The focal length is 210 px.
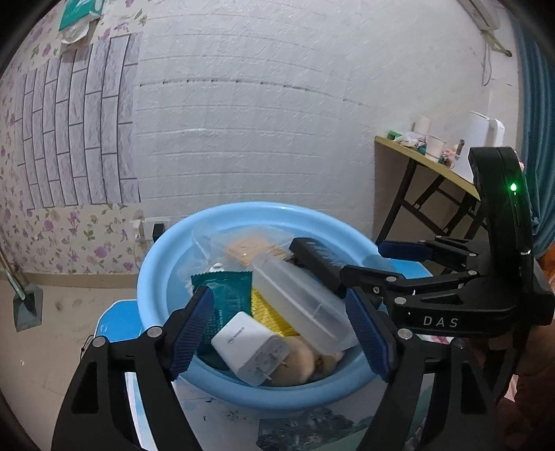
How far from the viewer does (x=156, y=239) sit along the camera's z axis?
657 millimetres

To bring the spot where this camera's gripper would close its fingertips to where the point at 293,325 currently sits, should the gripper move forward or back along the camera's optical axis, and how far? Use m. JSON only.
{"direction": "forward", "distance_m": 0.019}

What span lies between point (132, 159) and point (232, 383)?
706mm

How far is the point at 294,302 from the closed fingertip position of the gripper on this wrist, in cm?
3.2

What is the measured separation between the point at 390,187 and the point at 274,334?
101.0 centimetres

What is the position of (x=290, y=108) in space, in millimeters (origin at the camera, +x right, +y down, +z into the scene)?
(38, -404, 608)

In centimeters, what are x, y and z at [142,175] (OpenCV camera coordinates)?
(-45.4, -18.8, 58.4)

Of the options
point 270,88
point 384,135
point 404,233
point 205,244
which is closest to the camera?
point 205,244

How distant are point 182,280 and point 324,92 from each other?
702mm

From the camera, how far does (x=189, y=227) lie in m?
0.23

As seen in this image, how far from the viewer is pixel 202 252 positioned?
22.4 cm

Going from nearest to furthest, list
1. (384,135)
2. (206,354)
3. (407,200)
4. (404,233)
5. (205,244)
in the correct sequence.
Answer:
(206,354) → (205,244) → (384,135) → (407,200) → (404,233)

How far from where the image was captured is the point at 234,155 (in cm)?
65.2

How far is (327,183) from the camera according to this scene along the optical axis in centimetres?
81.8

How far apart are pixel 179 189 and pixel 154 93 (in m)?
0.34

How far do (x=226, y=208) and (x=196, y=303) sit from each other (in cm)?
19.3

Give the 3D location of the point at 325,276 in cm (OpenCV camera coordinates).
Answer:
(4.6, 4.3, 20.3)

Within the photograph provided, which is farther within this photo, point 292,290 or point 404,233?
point 404,233

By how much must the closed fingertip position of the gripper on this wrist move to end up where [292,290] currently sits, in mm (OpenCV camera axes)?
(10, 11, 31)

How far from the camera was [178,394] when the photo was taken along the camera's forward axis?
0.481ft

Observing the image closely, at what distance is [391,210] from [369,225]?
0.571 feet

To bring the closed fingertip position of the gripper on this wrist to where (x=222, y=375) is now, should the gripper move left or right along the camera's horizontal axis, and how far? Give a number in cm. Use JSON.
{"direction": "left", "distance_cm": 3.8}

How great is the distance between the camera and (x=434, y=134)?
81.3cm

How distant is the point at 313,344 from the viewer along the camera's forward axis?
134mm

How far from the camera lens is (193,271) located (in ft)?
0.70

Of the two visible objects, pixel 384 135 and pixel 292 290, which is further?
pixel 384 135

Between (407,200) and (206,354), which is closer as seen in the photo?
(206,354)
